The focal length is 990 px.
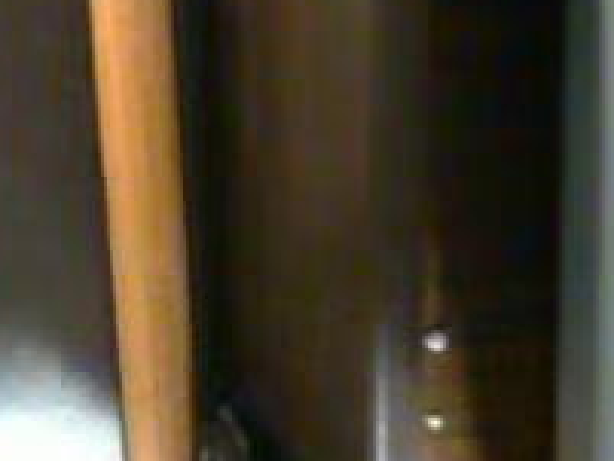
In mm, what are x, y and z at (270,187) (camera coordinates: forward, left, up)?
(92, 4, 4)

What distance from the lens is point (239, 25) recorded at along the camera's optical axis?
0.088m

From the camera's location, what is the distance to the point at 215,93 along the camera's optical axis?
92mm

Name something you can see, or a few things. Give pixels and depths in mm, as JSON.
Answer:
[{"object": "chopsticks", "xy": [120, 50], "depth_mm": 85}]

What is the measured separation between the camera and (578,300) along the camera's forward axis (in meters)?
0.100

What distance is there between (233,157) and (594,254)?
0.033 m

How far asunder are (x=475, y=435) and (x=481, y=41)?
0.039 metres

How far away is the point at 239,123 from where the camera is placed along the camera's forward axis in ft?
0.301

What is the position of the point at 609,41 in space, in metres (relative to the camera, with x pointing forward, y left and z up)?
(0.089, -0.024, 0.016)

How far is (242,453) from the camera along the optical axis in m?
0.085

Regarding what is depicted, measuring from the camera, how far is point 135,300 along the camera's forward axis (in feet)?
0.303

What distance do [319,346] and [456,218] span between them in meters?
0.017

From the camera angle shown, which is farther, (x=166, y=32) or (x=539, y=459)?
(x=539, y=459)

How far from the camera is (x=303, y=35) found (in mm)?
85

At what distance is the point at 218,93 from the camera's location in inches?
3.61
